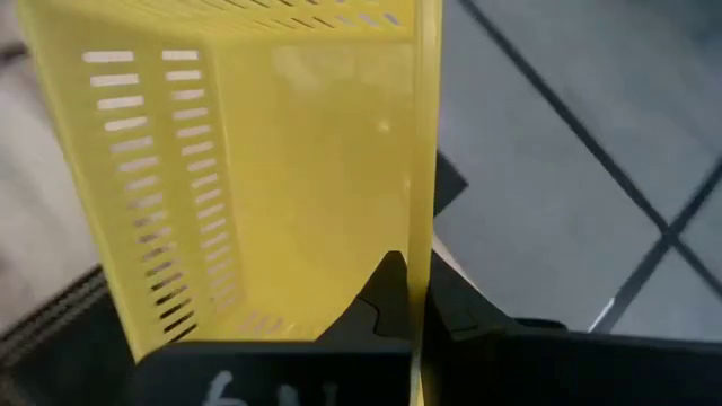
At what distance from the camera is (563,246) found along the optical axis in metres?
1.502

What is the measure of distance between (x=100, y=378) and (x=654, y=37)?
9.058 feet

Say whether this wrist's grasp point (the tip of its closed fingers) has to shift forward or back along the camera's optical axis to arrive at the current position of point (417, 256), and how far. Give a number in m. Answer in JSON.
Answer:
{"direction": "back", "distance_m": 0.026}

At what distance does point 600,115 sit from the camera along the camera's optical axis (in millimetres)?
1769

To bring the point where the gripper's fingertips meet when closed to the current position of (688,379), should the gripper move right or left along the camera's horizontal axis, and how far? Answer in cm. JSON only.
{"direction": "right", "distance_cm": 2.0}

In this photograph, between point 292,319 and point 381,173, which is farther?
point 292,319

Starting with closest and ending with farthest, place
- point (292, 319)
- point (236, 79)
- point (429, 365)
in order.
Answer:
point (429, 365)
point (236, 79)
point (292, 319)

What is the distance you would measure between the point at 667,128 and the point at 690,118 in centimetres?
19.8

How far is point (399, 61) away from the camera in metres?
0.170

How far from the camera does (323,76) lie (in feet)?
0.591

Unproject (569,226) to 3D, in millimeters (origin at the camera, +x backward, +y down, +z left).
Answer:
(-1539, 93, -856)

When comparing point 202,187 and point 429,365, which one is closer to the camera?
point 429,365

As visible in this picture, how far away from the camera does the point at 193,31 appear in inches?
7.07

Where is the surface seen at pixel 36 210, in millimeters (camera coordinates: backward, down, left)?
(-364, 6, 331)

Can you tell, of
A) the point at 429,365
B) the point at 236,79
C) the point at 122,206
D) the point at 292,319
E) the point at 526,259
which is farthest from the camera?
the point at 526,259

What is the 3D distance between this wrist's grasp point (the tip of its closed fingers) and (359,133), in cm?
9.3

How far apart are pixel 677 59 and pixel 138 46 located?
2743mm

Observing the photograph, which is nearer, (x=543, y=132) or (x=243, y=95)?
(x=243, y=95)

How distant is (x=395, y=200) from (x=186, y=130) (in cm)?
11.0

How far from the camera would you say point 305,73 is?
0.182m

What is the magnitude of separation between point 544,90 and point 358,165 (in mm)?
1820

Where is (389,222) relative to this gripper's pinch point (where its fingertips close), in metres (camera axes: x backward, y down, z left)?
(-0.083, -0.009, -0.002)

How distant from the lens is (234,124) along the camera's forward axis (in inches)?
7.78

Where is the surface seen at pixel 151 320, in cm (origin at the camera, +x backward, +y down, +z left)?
(-16.9, 5.4, 10.0)

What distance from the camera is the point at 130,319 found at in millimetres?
160

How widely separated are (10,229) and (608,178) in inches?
77.54

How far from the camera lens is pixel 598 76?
6.046 ft
